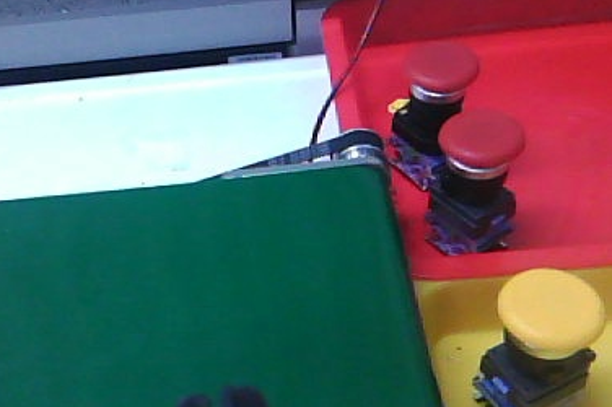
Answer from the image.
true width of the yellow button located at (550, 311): 4 cm
